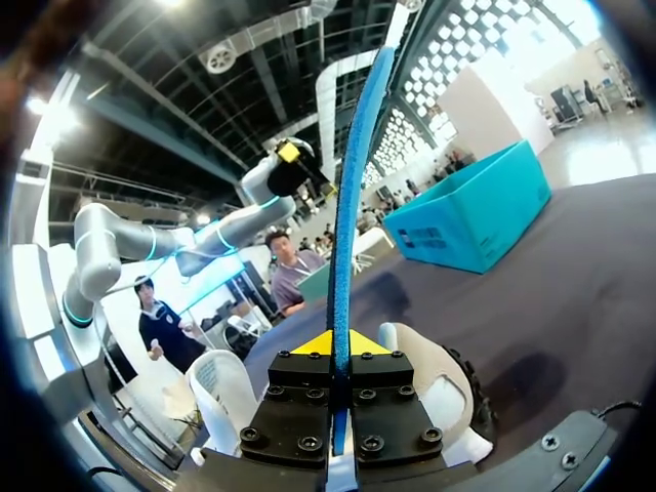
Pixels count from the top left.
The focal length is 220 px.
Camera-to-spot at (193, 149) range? 13.9 ft
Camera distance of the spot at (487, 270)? 0.9 ft
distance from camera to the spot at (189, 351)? 4.7 ft
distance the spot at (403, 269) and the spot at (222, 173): 22.0 ft
